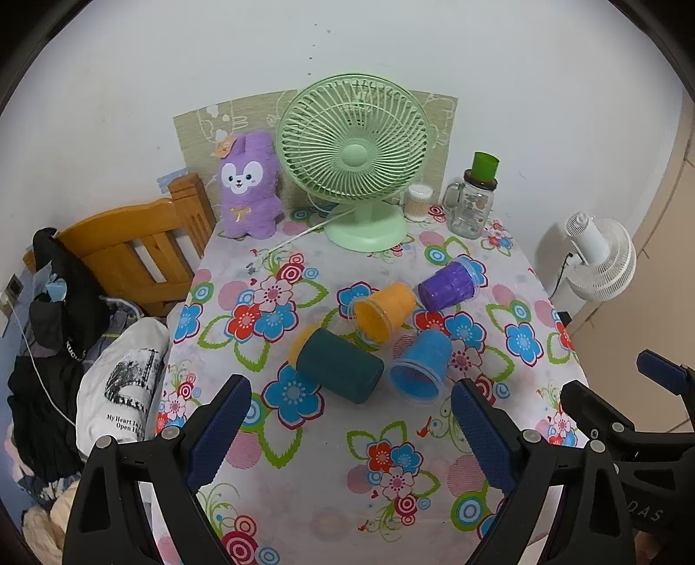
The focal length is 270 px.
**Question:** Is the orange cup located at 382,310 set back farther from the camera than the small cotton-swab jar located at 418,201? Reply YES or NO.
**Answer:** NO

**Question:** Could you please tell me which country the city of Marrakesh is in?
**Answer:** Morocco

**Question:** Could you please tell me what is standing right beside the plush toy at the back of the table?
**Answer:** A green fan is standing right beside the plush toy.

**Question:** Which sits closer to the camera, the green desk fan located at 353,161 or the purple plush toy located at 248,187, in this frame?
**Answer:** the green desk fan

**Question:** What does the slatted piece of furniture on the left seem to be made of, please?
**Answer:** It seems to be made of wood.

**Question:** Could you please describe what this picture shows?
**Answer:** A robot's dark grippers reach towards a table with a floral cloth, which holds several colourful cups, a fan, a plush toy and a jar, with clothes piled on a wooden piece of furniture to the left.

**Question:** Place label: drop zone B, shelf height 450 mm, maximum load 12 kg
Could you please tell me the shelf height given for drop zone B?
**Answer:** The shelf height given for drop zone B is 450 mm.

